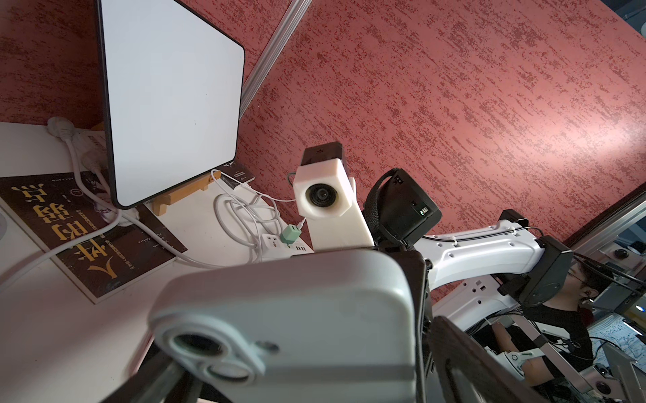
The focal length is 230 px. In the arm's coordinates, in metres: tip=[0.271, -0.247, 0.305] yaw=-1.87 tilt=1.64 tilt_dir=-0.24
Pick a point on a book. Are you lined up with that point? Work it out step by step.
Book: at (119, 266)
Going straight down, the gripper lands: below the image
Gap right in the image ≈ -0.149 m
Gap up in the image ≈ 0.197 m
Image right, in the arm's axes = (cos(yaw), sin(yaw)) = (cos(-1.87), sin(-1.87)) = (-0.295, -0.956)
Image up, in the arm's axes = (-sin(yaw), cos(yaw)) = (0.956, -0.295)
Move = gap right * image right + gap up * image up = -0.149 * (-0.295, -0.956) + 0.197 * (0.956, -0.295) = (0.232, 0.084) m
Target = tip + move = (0.271, -0.247) + (0.232, 0.084) = (0.503, -0.163) m
Distance to move = sqrt(0.232^2 + 0.084^2) = 0.247 m
Lined up (within 0.02 m)? 0.247 >= 0.02, so no
